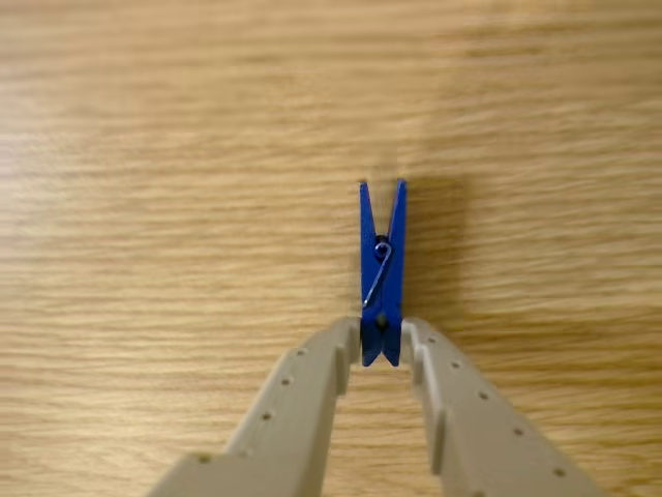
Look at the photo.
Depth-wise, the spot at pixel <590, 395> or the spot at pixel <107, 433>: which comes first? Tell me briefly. It's the spot at pixel <590, 395>.
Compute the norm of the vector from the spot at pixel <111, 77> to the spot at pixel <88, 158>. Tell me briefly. The distance is about 24 mm.
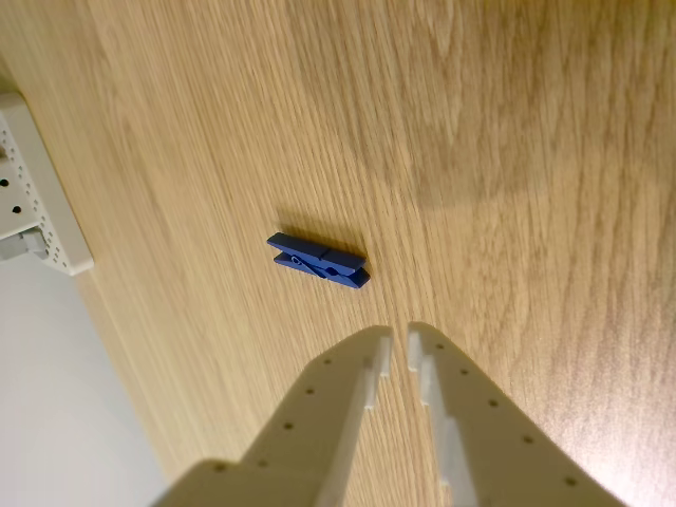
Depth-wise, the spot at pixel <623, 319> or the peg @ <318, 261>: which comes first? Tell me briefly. It's the spot at pixel <623, 319>.
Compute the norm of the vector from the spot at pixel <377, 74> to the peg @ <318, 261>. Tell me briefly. The distance is about 70 mm.
